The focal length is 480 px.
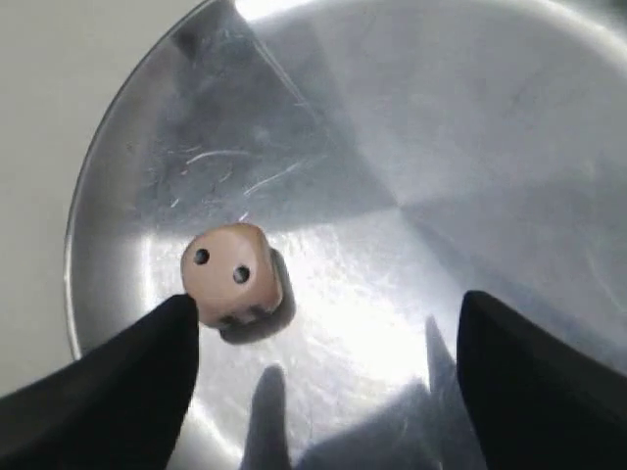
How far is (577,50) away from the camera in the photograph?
20.2 centimetres

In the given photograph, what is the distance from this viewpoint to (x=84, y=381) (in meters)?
0.076

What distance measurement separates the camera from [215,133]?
208 mm

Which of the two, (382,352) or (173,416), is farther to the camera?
(382,352)

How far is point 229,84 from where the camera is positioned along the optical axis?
0.710 ft

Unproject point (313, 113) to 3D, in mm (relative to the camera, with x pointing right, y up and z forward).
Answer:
(1, 44, 207)

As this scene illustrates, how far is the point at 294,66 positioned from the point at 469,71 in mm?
76

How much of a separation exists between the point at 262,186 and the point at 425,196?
0.065 meters

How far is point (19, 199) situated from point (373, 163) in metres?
0.149

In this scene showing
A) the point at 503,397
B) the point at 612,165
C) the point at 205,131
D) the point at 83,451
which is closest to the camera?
the point at 83,451

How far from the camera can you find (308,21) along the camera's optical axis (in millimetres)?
225

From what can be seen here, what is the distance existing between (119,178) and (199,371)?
83mm

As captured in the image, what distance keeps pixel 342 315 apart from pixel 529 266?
7.0cm

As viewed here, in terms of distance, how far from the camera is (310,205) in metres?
0.191

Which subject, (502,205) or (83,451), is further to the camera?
(502,205)

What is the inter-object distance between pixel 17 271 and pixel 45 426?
0.155 m

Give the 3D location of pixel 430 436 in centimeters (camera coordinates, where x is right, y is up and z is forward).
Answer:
(3.8, -7.1, 15.6)

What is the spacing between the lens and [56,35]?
23.7cm

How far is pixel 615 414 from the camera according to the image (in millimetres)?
65

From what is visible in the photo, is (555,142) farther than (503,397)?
Yes

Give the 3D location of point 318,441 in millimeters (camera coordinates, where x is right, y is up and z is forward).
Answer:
(2, -74, 159)

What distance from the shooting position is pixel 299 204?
19.1cm

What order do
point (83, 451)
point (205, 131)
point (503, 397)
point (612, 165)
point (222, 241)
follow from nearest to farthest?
point (83, 451)
point (503, 397)
point (222, 241)
point (612, 165)
point (205, 131)
